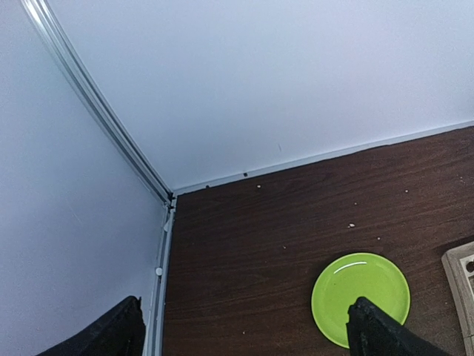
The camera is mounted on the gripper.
Give the distance from the end effector fingertips to the green plate at (354, 276). Measure in mm. Answer: 318 millimetres
